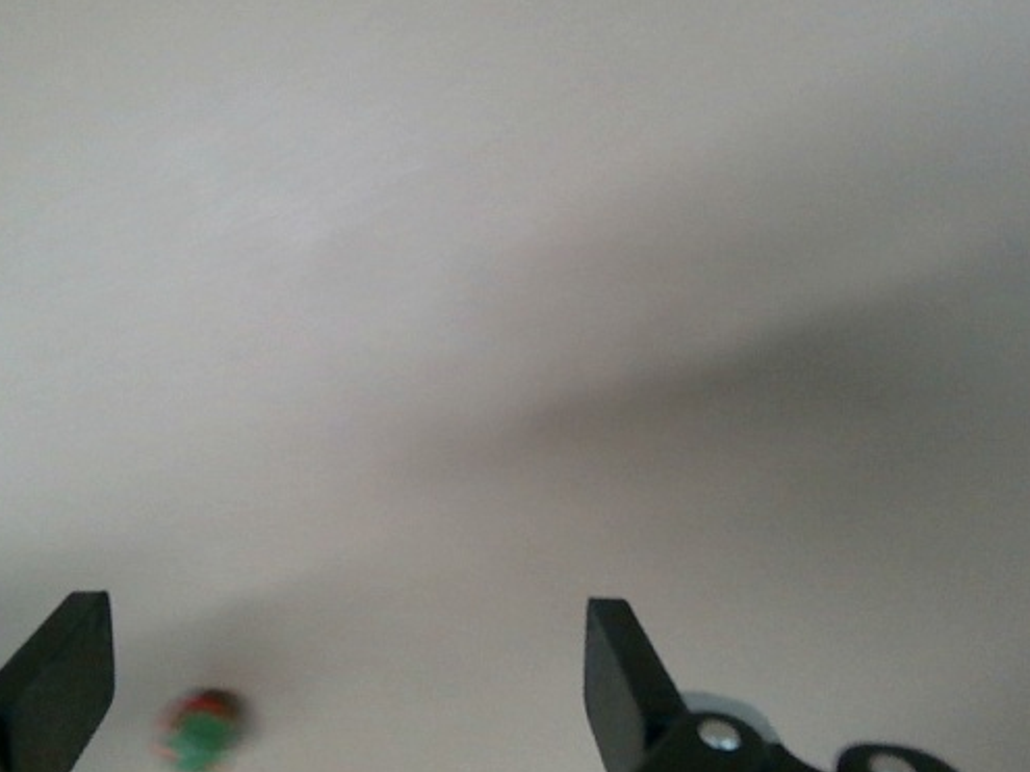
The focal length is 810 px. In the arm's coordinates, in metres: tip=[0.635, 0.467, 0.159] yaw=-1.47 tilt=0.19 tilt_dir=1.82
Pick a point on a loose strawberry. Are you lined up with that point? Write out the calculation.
Loose strawberry: at (202, 731)
Going straight down, the gripper lands at: (456, 407)
Offset right in the image ≈ -0.115 m
Offset up in the image ≈ -0.155 m
Image right, in the arm's axes = (cos(yaw), sin(yaw)) = (cos(-1.47), sin(-1.47)) = (0.101, -0.995)
Image up, in the arm's axes = (-sin(yaw), cos(yaw)) = (0.995, 0.101)
Move = offset right × image right + offset up × image up = -0.115 × (0.101, -0.995) + (-0.155) × (0.995, 0.101) = (-0.166, 0.099) m
Goal = tip + move = (0.635, 0.467) + (-0.166, 0.099) = (0.469, 0.566) m
Distance to move = √((-0.166)² + 0.099²) = 0.193 m
Lined up (within 0.02 m)? 0.193 ≥ 0.02, so no
